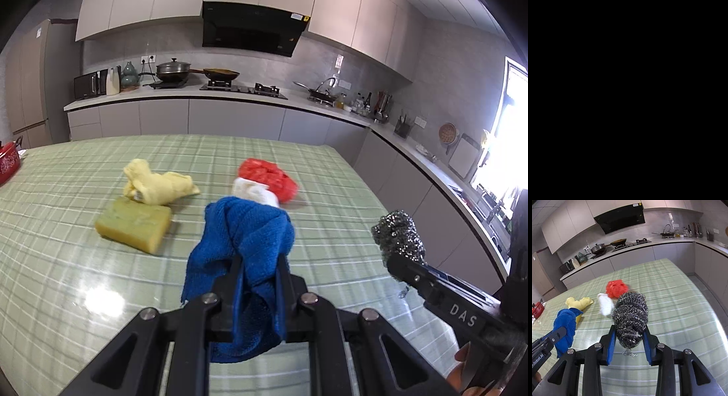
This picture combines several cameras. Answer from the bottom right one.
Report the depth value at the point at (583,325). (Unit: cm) Somewhere near 27.7cm.
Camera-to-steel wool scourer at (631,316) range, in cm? Depth: 10.1cm.
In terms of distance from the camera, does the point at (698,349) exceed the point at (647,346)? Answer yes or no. Yes
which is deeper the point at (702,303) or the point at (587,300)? The point at (587,300) is further away.
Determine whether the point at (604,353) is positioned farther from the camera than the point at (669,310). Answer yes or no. No
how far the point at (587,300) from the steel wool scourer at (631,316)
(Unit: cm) The distance is about 30.9cm.
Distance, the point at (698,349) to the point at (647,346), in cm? Approximately 14.4cm.
